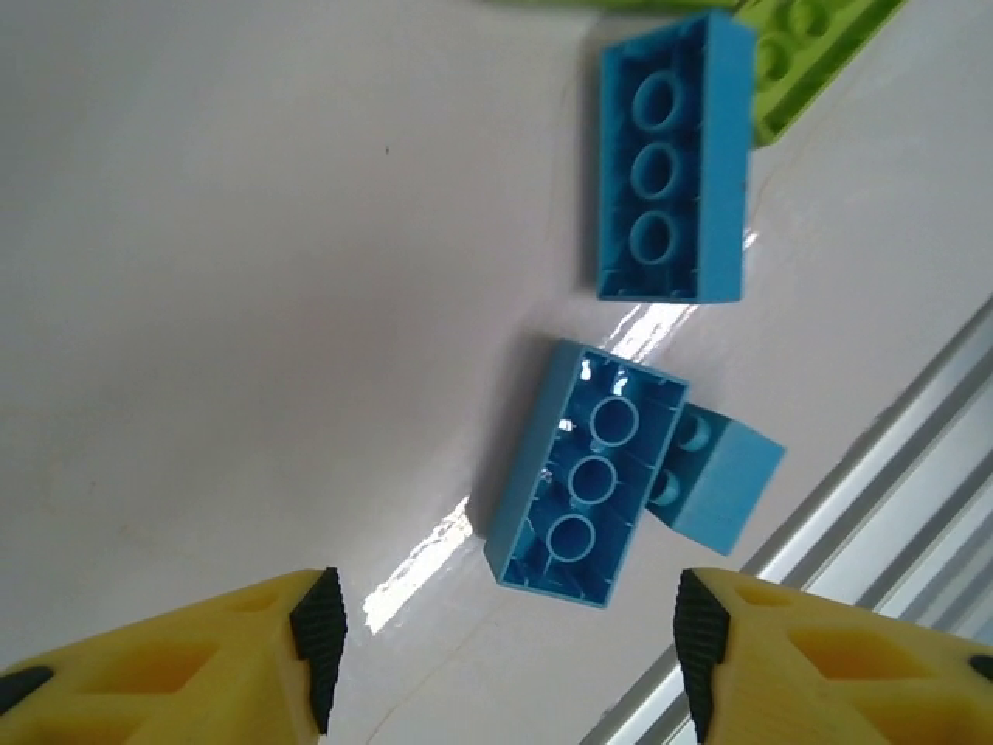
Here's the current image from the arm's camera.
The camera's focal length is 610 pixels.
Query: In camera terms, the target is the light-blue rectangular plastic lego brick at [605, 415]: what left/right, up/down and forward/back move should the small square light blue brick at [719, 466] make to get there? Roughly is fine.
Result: 3 cm to the left; 1 cm up; 1 cm forward
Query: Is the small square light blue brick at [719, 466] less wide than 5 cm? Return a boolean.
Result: true
